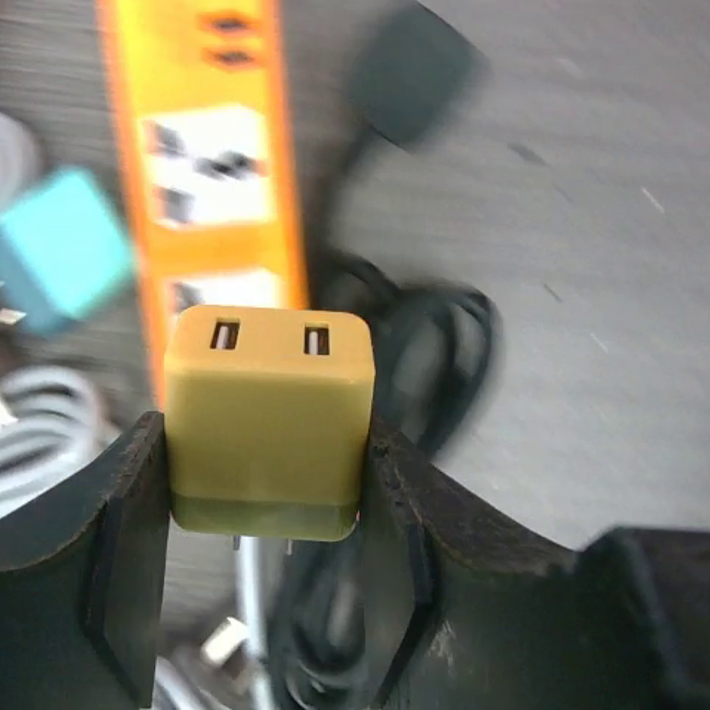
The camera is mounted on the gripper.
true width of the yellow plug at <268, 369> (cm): 3.8
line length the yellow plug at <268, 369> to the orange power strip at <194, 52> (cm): 12.3
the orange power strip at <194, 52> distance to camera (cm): 19.1
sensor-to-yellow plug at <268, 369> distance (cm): 11.5
